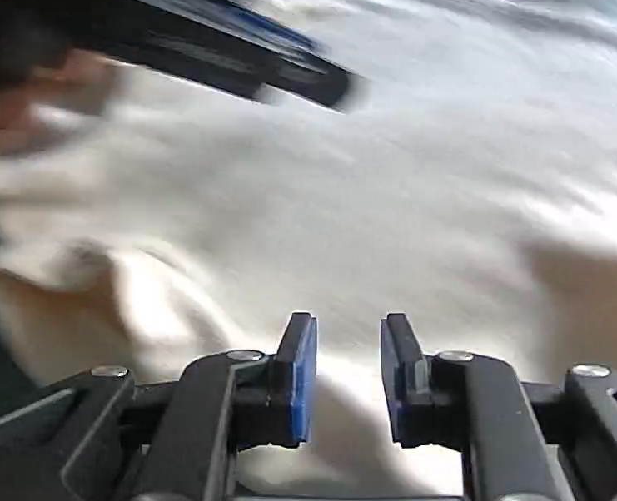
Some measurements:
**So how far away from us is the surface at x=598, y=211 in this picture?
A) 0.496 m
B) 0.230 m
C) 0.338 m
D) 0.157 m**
B) 0.230 m

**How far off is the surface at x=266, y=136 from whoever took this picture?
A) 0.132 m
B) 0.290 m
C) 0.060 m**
B) 0.290 m

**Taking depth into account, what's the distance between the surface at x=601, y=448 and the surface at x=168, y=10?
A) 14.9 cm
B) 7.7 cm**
A) 14.9 cm

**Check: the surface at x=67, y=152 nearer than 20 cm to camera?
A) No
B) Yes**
A) No

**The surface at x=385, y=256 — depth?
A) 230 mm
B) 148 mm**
A) 230 mm

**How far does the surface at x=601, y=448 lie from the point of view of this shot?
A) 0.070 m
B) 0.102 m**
A) 0.070 m

